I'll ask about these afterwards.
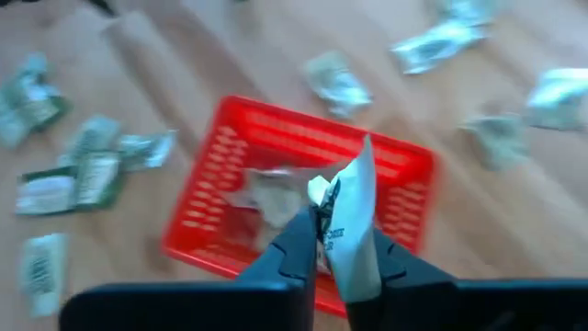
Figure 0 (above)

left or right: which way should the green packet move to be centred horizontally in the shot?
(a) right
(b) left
(a)
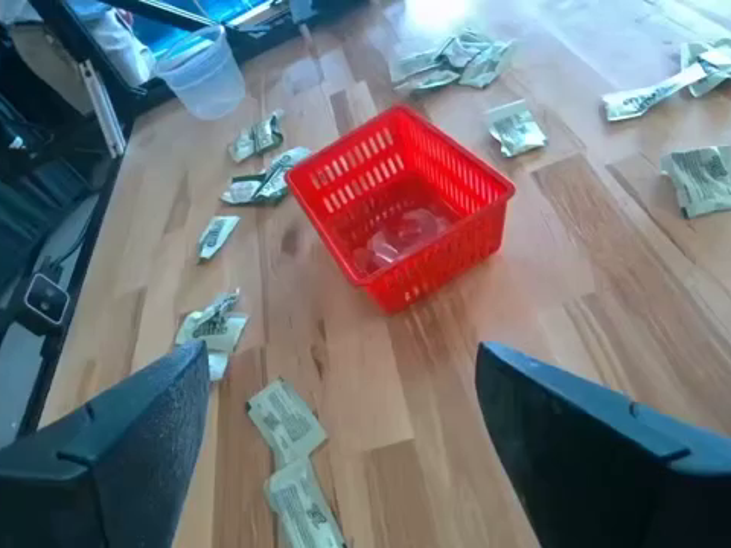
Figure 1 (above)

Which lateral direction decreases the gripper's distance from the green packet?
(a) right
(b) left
(a)
